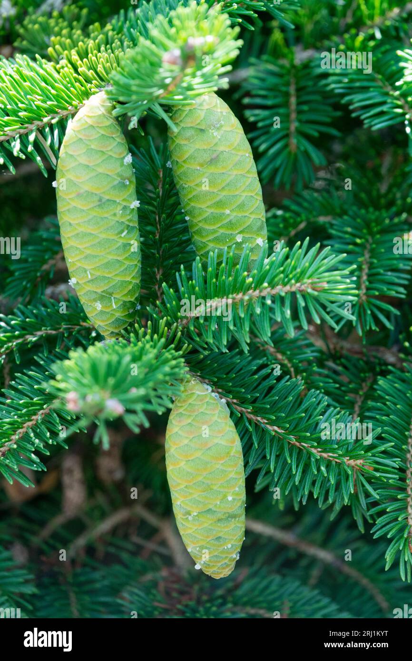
Q: Work out how long the green pine cone @ (100, 217) is.
A. 85 mm
B. 141 mm
A: A. 85 mm
Q: What's the spatial distance between the spruce tree branch @ (283, 433) and the green pine cone @ (100, 217)?
A. 111 mm
B. 52 mm
C. 24 mm
A: A. 111 mm
Q: the depth at the green pine cone @ (100, 217)?
A. 96 mm
B. 173 mm
C. 561 mm
D. 311 mm
A: D. 311 mm
Q: Width across the green pine cone @ (100, 217), please.
A. 27 mm
B. 4 mm
C. 15 mm
D. 8 mm
A: A. 27 mm
